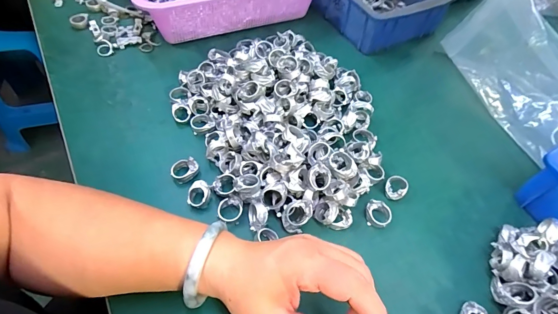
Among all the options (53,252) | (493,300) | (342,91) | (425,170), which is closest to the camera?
(53,252)

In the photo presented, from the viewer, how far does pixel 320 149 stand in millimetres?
358

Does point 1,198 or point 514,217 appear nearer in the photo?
point 1,198

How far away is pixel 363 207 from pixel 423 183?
0.275ft

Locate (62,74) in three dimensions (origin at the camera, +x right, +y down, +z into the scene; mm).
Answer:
(-301, -114, 443)

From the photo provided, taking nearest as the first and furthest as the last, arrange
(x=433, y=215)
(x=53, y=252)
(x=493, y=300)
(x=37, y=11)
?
(x=53, y=252) < (x=493, y=300) < (x=433, y=215) < (x=37, y=11)

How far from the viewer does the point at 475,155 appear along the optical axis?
0.41 meters

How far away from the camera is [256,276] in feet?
0.69

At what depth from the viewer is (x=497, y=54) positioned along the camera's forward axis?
49.6cm

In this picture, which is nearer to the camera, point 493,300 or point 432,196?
point 493,300

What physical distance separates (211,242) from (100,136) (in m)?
0.24

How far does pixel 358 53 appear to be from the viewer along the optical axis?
0.52 metres

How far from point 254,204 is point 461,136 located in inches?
11.97

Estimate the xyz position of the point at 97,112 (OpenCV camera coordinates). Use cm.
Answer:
(-23.2, -5.7, 41.0)

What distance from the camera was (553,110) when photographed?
0.38 meters

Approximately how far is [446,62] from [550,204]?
0.28m

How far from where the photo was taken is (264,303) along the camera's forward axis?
0.21m

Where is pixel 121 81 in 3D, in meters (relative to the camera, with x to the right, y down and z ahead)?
(-0.217, -0.105, 0.440)

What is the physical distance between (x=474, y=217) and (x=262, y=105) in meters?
0.27

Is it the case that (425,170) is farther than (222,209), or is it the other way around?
(425,170)

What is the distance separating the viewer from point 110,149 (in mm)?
384

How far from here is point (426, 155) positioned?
399 millimetres

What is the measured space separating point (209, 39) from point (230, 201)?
0.968 ft
